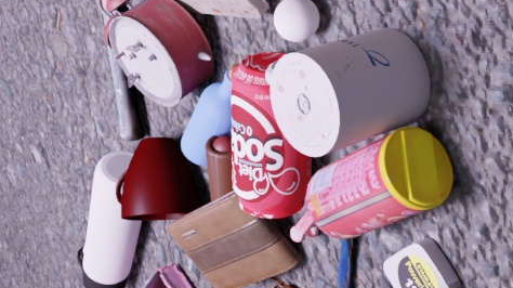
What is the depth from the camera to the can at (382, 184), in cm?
81.9
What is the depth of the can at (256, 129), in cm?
91.6
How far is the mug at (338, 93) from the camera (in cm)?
80.6
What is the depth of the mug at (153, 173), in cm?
113.1
